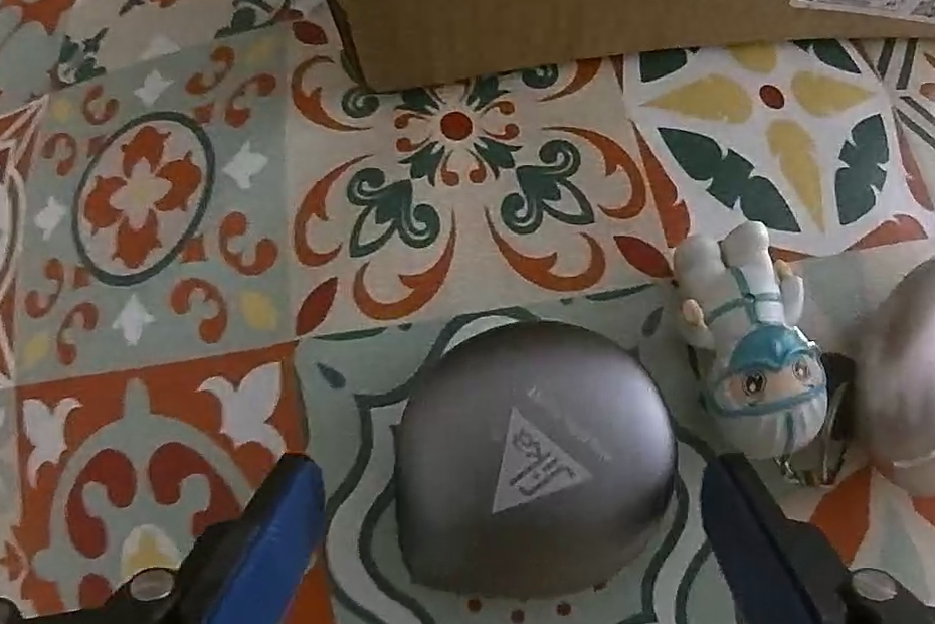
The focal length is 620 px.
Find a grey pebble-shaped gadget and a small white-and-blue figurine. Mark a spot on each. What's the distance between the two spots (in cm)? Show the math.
Grey pebble-shaped gadget: at (538, 437), depth ≈ 11.0 cm
Small white-and-blue figurine: at (739, 301), depth ≈ 12.8 cm
Gap across the image ≈ 5.1 cm
Depth gap = 12.8 − 11.0 = 1.8 cm
Distance = √(gap across the image² + depth gap²) = √(5.1² + 1.8²) = 5.4 cm
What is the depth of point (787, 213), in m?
0.15
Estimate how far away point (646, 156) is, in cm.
15.8
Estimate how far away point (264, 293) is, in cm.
14.6
